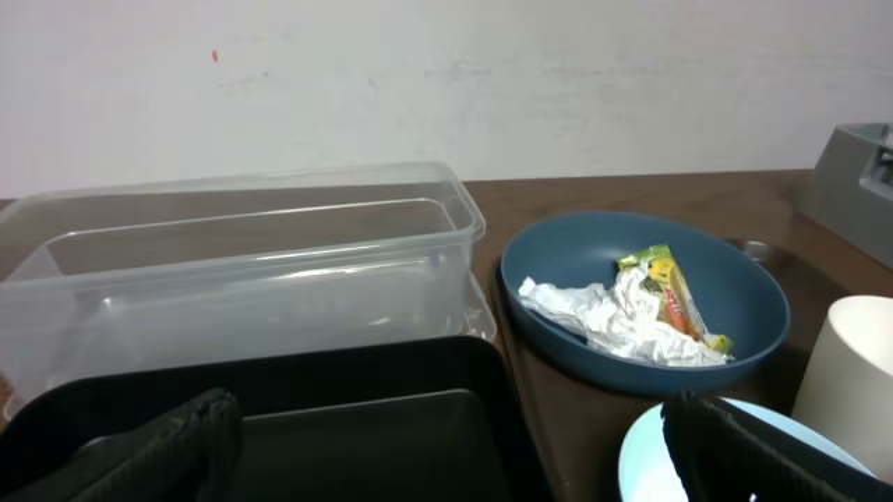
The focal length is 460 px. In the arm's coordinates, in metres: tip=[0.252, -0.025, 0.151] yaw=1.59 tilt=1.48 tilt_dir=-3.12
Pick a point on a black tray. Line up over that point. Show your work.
Black tray: at (385, 423)
Going straight down, the gripper lands: below the picture
Gap right in the picture ≈ -0.036 m
Gap up in the picture ≈ 0.123 m
Picture right, in the arm's axes = (cos(yaw), sin(yaw)) = (cos(1.59), sin(1.59)) = (-0.019, 1.000)
Picture up, in the arm's axes = (-sin(yaw), cos(yaw)) = (-1.000, -0.019)
Move = gap right × picture right + gap up × picture up = -0.036 × (-0.019, 1.000) + 0.123 × (-1.000, -0.019) = (-0.122, -0.038) m
Target = tip + move = (0.252, -0.025) + (-0.122, -0.038) = (0.130, -0.063) m
Length of the move = √((-0.122)² + (-0.038)²) = 0.128 m
Lined up already (within 0.02 m)? 0.128 ≥ 0.02, so no
